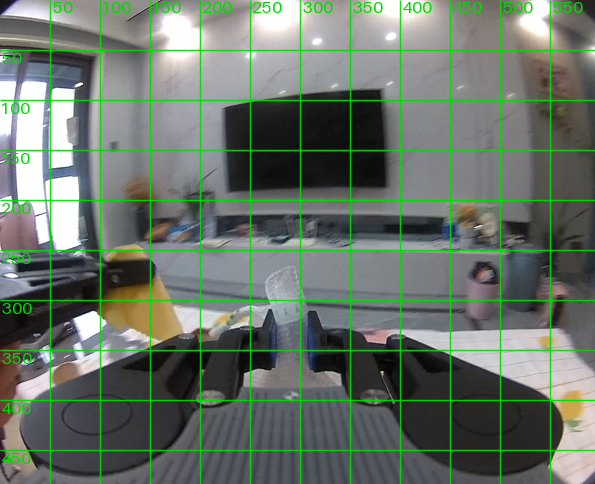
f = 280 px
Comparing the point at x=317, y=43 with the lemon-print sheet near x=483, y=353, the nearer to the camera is the lemon-print sheet near x=483, y=353.
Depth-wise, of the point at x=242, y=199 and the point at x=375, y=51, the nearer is the point at x=375, y=51.
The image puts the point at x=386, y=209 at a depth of 1.85 m.
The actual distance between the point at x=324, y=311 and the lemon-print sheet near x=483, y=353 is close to 1.15 m.
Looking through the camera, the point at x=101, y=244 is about 2.19 m away.
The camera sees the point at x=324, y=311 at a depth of 1.60 m.
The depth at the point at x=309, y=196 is 1.98 m.
